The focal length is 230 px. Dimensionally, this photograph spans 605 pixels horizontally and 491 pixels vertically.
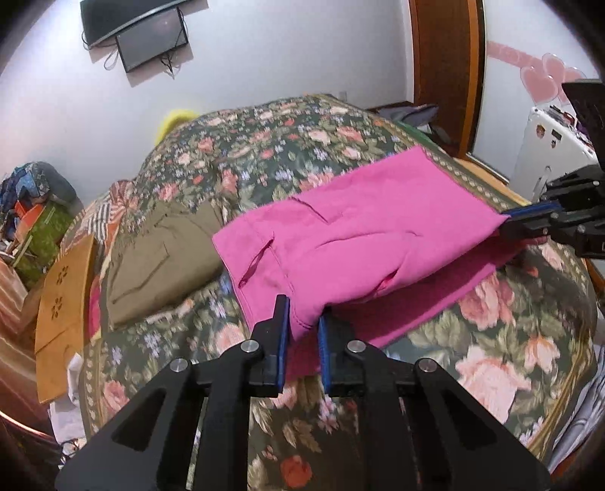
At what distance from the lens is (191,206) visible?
0.429m

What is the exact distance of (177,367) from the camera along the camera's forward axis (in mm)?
62

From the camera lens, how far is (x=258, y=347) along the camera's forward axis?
0.249 ft

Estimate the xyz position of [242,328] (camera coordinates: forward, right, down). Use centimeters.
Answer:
(20.1, -5.7, 7.9)

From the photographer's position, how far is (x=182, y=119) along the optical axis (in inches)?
46.00

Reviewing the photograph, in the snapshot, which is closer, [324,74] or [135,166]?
[135,166]

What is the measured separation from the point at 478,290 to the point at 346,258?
110mm

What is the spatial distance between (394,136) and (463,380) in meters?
0.468

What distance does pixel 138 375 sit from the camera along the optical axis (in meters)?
0.170

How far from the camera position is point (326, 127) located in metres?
0.431

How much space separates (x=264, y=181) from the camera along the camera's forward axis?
36.1 centimetres

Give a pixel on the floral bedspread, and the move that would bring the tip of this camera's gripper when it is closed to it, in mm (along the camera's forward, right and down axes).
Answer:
[272,151], offset (252, -54, -195)

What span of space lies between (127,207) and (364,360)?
0.706m

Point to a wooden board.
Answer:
[64,321]

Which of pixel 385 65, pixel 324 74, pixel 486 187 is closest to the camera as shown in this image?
pixel 486 187

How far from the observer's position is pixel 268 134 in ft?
1.628

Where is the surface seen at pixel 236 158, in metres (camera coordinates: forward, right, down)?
(0.387, -0.120, -0.152)

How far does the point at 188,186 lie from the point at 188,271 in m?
0.289

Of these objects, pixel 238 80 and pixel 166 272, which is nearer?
pixel 166 272
